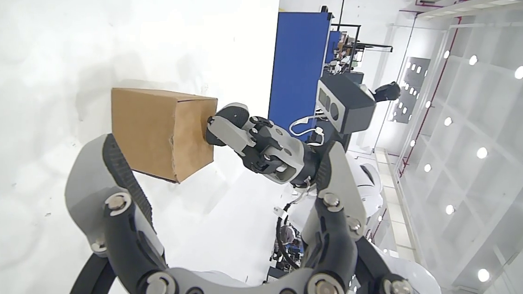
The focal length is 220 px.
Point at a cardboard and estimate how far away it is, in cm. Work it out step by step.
Pixel: (158, 128)
Edge pixels: (112, 132), (204, 138)
Apparent size = sqrt((204 - 112)**2 + (138 - 132)**2) = 92 px
Real size ~ 9.6 cm
Distance from the camera = focal length * real size / apparent size = 220 * 9.6 / 92 = 23.0 cm
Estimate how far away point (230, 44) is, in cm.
43.6
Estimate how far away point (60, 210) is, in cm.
19.6
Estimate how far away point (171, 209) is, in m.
0.365
